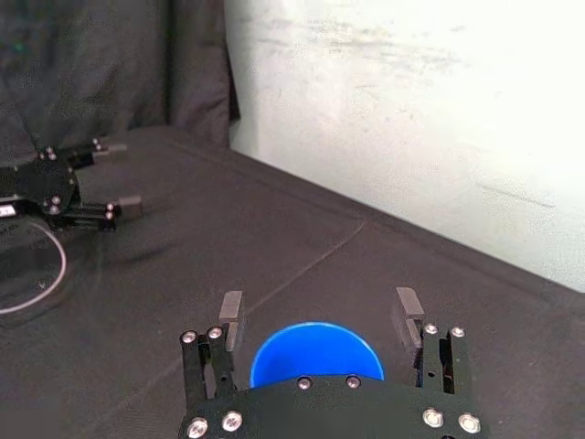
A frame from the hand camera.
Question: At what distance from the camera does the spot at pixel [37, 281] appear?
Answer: Roughly 369 millimeters

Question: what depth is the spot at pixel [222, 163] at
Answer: Roughly 619 millimeters

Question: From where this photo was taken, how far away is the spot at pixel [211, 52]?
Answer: Roughly 800 millimeters

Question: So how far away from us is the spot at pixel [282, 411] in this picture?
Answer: Roughly 114 millimeters

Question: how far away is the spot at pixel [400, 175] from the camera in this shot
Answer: Roughly 748 millimeters

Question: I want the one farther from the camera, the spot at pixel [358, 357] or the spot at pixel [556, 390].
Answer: The spot at pixel [556, 390]

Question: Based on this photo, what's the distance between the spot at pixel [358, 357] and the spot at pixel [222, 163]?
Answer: Roughly 488 millimeters

